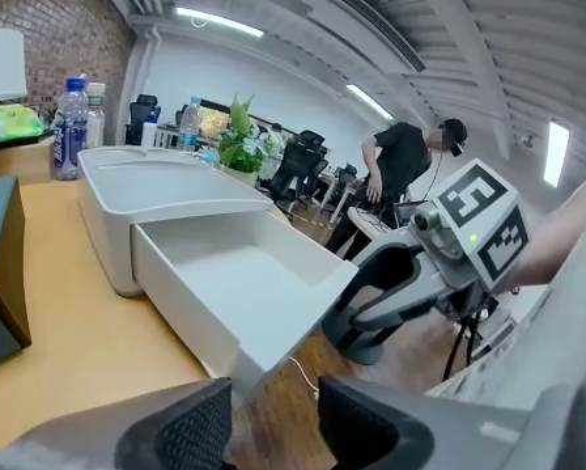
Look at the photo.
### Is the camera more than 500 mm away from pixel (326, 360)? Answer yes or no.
yes

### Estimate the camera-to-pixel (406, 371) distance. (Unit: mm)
1238

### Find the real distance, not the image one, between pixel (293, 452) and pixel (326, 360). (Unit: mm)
570

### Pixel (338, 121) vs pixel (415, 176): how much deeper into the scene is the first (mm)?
2710

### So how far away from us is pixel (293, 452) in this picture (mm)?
509

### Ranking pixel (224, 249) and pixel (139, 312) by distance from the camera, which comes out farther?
pixel (224, 249)

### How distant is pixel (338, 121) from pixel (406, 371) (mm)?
4417

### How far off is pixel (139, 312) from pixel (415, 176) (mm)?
1635

